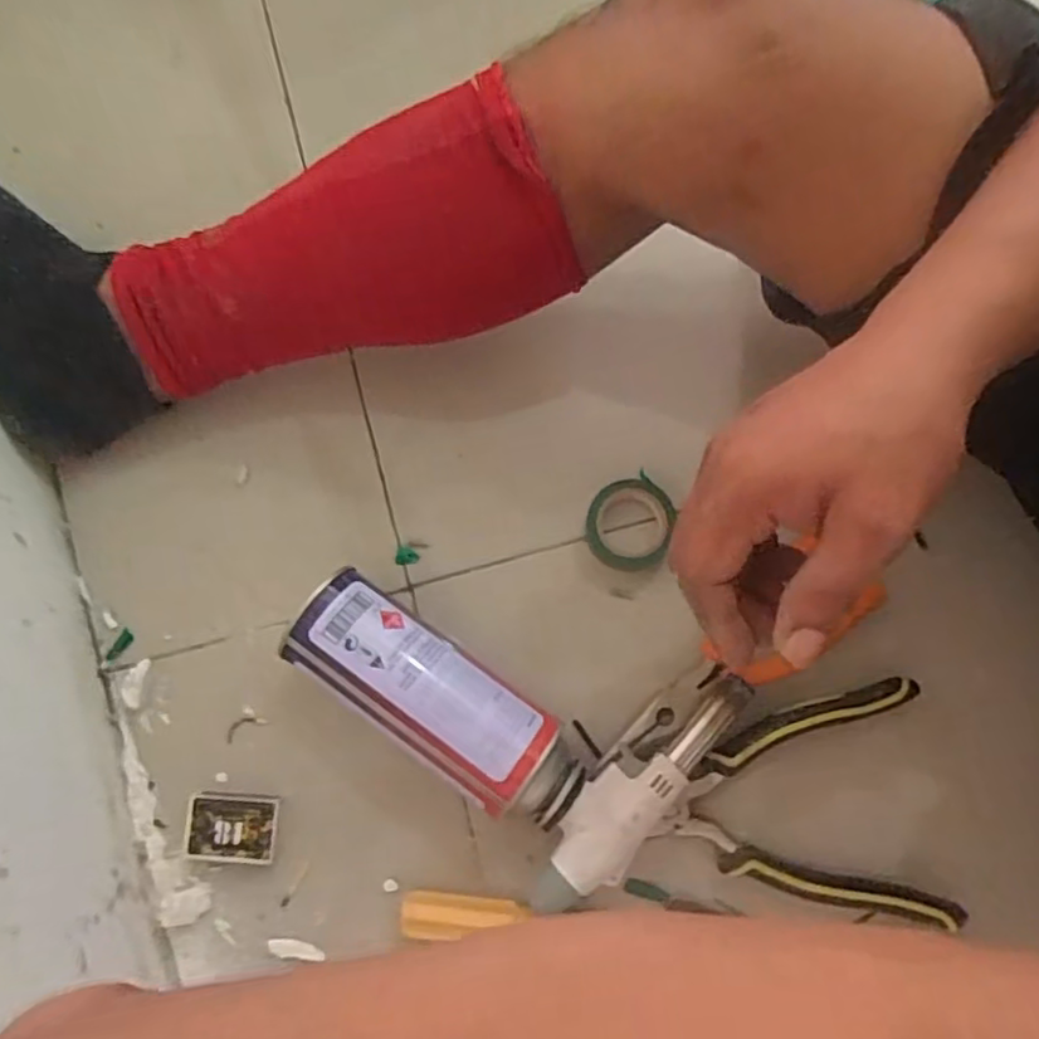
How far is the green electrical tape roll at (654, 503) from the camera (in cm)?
49.3
